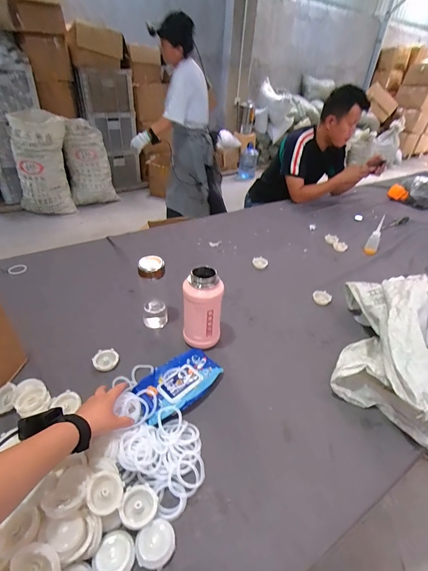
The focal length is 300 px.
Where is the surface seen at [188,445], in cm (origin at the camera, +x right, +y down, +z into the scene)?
(-5.0, 30.6, 56.3)

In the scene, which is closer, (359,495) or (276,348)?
(359,495)

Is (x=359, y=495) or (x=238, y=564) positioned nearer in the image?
(x=238, y=564)

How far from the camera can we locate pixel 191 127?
84.53 inches

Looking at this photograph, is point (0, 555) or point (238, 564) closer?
point (0, 555)

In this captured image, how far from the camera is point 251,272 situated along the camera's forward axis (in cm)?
113.4

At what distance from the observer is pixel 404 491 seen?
127.1 centimetres

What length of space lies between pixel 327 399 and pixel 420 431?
18.4 centimetres

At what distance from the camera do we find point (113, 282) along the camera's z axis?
3.740 ft

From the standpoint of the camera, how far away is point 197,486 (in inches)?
20.34

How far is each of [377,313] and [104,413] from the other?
27.72 inches

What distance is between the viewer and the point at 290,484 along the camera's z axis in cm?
52.5

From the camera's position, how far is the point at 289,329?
875 millimetres

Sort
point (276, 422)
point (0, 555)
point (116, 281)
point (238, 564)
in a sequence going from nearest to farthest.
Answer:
point (0, 555), point (238, 564), point (276, 422), point (116, 281)

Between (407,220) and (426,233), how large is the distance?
14.3cm

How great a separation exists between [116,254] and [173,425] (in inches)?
30.37

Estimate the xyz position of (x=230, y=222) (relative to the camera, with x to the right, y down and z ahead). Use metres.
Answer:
(0.081, -0.304, 1.440)

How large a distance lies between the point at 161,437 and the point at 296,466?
262 mm

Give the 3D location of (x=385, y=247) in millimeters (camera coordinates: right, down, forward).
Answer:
(777, -170, 1340)

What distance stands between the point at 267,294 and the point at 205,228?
50.9 cm

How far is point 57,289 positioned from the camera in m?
1.098

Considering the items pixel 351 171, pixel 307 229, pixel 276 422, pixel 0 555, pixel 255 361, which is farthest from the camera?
pixel 351 171

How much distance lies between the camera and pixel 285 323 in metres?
0.893
